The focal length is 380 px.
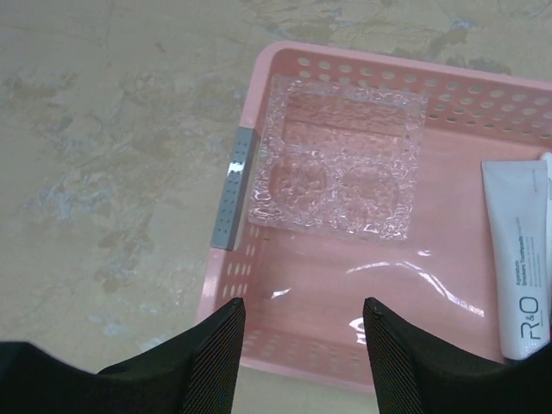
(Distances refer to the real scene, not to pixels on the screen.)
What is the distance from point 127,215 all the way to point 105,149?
65 mm

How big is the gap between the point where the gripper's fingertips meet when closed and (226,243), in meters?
0.10

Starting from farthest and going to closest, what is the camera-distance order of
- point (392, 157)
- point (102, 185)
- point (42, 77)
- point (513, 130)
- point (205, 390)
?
point (42, 77) > point (102, 185) > point (513, 130) > point (392, 157) > point (205, 390)

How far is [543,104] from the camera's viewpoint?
0.24m

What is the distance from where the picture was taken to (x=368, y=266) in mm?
298

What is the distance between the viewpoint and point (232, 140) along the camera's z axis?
336 mm

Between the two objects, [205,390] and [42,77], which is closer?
[205,390]

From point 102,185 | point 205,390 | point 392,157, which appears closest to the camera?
point 205,390

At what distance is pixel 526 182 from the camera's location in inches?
11.02

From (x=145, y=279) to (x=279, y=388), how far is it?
0.14m

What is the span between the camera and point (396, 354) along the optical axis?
8.8cm

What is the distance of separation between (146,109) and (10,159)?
0.435 ft

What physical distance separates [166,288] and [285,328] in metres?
0.11

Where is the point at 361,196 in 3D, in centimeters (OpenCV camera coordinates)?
(5.5, -0.7, 23.4)

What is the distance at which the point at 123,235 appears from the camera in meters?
0.34

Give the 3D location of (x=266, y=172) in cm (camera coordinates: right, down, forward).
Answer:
(-0.5, -2.2, 24.9)

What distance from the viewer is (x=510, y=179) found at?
284 millimetres

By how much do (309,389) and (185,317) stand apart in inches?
4.59

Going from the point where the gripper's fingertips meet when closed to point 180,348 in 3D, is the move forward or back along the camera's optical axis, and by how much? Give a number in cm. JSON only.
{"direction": "back", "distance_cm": 5.5}

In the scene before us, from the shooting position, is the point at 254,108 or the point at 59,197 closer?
the point at 254,108

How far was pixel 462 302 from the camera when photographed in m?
0.28

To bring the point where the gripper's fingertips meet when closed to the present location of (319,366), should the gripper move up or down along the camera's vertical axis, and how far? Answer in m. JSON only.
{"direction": "down", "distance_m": 0.061}

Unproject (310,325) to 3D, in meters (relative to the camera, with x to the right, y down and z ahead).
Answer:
(0.029, 0.096, 0.299)

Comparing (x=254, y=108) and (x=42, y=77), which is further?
(x=42, y=77)

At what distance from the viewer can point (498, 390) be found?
0.04 m

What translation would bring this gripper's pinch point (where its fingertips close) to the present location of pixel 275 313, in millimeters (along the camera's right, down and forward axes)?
(-11, 49, 159)
